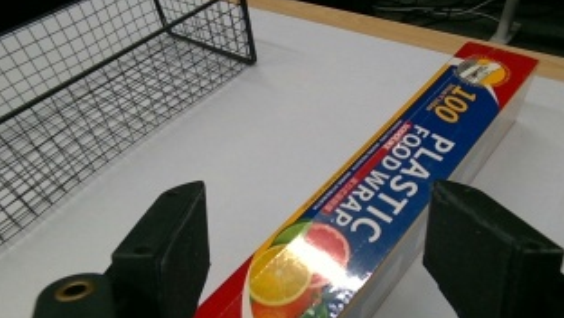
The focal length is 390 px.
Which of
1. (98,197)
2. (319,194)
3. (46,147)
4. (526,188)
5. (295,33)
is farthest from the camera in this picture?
(295,33)

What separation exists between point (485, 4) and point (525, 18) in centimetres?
19.3

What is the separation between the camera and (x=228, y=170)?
30.4cm

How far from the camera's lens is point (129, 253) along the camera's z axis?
6.7 cm

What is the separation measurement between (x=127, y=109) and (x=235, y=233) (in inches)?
7.53

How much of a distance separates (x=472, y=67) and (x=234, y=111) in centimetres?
19.5

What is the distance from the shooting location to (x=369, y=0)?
188.6 cm

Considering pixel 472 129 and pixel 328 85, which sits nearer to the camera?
pixel 472 129

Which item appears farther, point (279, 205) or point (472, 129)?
point (279, 205)

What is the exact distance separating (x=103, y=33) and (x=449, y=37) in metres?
0.416

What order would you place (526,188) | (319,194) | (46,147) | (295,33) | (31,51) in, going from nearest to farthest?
(319,194)
(526,188)
(46,147)
(295,33)
(31,51)

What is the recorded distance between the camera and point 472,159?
23.5 cm

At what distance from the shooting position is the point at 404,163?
21.4 cm

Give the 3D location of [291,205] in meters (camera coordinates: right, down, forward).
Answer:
(0.007, 0.032, 0.274)

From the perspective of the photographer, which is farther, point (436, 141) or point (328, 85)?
point (328, 85)

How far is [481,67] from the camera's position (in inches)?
10.60

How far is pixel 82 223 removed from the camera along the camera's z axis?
28.2 cm

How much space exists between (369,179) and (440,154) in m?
0.044

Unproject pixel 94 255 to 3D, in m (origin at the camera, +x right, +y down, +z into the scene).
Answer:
(-0.125, 0.065, 0.260)

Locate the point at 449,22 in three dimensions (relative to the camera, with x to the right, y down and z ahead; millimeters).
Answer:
(748, -608, 1778)

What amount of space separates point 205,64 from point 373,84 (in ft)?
0.582

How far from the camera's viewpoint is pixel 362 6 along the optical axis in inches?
72.10

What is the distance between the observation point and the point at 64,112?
1.265ft
